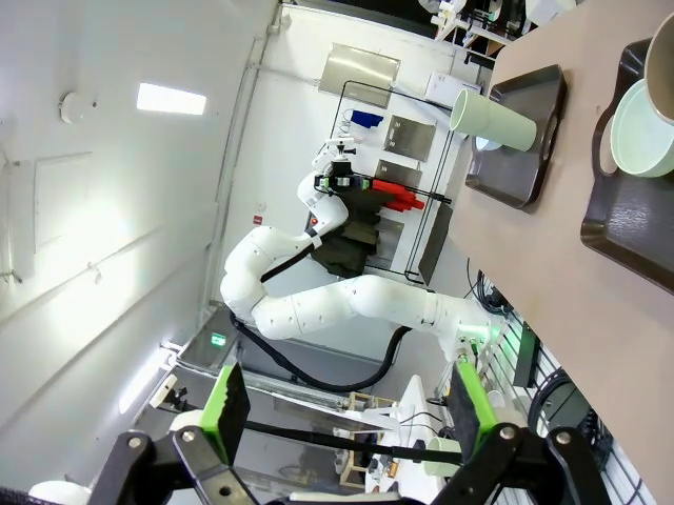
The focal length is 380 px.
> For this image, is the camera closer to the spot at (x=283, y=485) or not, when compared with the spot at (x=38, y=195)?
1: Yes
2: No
2
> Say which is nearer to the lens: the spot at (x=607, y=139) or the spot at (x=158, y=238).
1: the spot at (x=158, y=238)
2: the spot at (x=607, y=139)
2
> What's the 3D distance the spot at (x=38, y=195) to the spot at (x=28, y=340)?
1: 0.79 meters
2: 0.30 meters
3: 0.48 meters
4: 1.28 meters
1
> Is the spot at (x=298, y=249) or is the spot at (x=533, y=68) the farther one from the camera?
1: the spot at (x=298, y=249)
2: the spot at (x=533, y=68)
1
